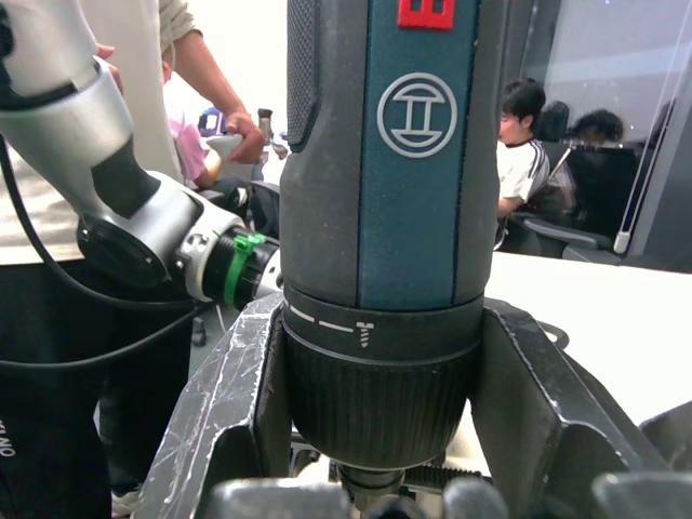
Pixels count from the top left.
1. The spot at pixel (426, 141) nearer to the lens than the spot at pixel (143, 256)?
yes
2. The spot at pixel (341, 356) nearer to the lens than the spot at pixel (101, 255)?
yes
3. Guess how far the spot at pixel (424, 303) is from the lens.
~0.068 m
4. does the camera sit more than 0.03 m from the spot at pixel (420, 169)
yes
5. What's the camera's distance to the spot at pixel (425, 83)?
~0.061 m
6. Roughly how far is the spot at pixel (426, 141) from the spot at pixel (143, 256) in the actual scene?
~0.241 m
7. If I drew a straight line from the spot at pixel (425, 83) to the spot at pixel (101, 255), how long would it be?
~0.262 m
